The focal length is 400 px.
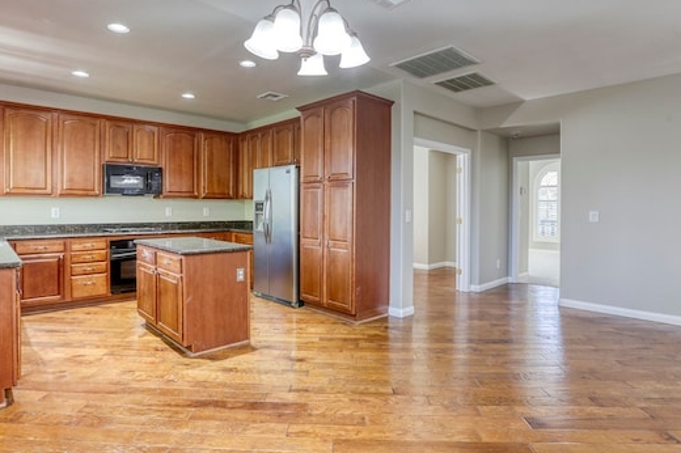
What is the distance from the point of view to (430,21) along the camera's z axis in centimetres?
306

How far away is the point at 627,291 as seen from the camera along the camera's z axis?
4.80 m

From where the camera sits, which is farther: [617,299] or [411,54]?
[617,299]

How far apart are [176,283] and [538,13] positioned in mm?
3535

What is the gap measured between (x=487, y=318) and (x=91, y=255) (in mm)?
4765

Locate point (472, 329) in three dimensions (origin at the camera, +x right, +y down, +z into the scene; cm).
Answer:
(132, 104, 416)

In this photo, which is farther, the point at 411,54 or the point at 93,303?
the point at 93,303

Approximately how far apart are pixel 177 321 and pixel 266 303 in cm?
186

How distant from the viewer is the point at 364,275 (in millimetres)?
4319

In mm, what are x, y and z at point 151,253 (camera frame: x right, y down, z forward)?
(-1799, 251, 3668)

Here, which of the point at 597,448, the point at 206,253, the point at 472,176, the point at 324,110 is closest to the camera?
the point at 597,448

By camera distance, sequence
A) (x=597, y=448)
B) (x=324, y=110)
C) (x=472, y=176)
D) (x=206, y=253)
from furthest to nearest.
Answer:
(x=472, y=176)
(x=324, y=110)
(x=206, y=253)
(x=597, y=448)

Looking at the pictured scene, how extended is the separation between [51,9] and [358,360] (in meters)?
3.52

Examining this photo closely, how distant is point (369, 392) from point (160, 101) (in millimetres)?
4692

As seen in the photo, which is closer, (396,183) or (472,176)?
(396,183)

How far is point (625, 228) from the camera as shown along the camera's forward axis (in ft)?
15.7

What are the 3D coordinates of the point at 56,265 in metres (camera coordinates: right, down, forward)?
(-3.35, 0.45, 4.51)

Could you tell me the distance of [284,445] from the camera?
2.09m

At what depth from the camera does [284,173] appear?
483 cm

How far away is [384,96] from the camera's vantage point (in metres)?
4.59

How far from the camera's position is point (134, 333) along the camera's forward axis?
3756mm

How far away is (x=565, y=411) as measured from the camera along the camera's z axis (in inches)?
100.0

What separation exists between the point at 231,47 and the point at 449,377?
130 inches
